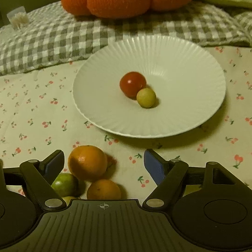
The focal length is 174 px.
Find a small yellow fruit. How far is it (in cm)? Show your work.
Location: (146, 97)
Opposite edges: (142, 88), (150, 108)
Apparent span = √((150 - 142)² + (108 - 88)²) = 22 px
Real span ≈ 2.7 cm
Depth = focal length · real span / apparent span = 174 · 2.7 / 22 = 21.4 cm
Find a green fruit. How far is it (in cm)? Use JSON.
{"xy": [65, 183], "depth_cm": 16.5}
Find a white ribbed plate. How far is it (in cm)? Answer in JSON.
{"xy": [150, 48], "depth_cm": 27.9}
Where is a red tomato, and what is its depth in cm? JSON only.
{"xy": [132, 83], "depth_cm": 22.8}
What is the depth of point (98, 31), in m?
0.335
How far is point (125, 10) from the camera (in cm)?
28.6
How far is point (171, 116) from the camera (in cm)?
19.1
